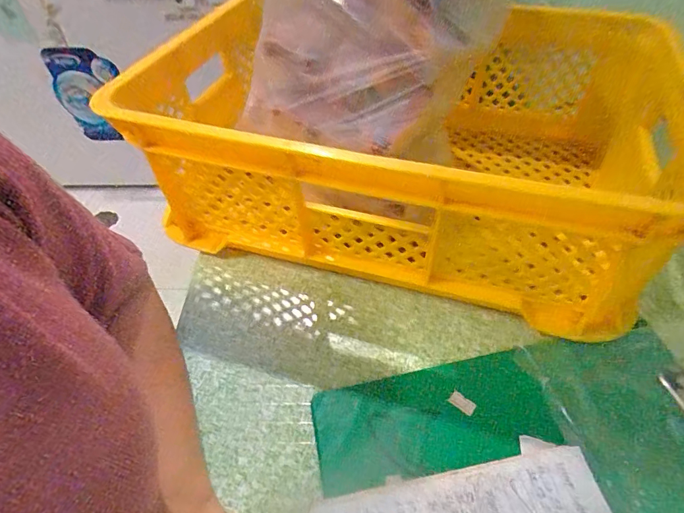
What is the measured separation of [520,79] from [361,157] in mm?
413

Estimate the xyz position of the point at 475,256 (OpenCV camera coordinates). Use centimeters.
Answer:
(11.9, 0.0, 36.3)

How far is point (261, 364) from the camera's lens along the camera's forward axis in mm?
384

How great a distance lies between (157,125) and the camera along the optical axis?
1.221ft

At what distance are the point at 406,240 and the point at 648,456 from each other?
0.828ft

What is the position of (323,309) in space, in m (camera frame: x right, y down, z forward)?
(-0.018, 0.055, 0.424)

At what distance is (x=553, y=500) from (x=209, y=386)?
0.945 ft

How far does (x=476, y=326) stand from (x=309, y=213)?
7.76 inches

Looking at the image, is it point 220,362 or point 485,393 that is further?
point 220,362

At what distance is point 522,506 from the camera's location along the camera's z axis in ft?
0.893

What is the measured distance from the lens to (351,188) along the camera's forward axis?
35.0cm

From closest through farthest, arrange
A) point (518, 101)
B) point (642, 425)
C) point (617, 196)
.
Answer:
point (617, 196) → point (642, 425) → point (518, 101)

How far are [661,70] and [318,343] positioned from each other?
590 mm

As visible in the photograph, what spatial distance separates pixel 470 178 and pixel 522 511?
9.20 inches

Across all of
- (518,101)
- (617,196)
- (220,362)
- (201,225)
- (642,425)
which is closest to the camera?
(617,196)

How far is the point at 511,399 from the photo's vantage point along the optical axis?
0.336m

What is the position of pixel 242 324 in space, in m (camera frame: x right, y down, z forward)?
(-0.100, 0.069, 0.417)

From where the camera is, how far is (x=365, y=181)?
337 millimetres

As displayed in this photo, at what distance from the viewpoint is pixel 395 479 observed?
304 millimetres

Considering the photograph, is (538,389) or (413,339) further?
(413,339)

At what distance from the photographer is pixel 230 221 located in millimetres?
452

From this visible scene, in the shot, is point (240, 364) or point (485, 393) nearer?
point (485, 393)

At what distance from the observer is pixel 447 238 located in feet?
1.174
